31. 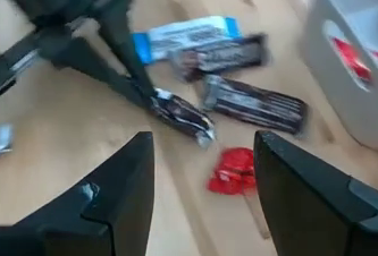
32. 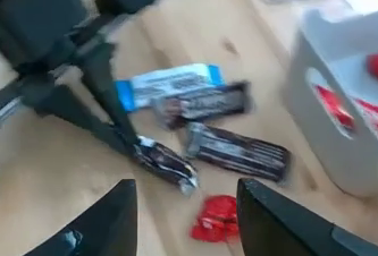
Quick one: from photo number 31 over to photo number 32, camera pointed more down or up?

up

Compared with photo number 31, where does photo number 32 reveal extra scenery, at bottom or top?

top

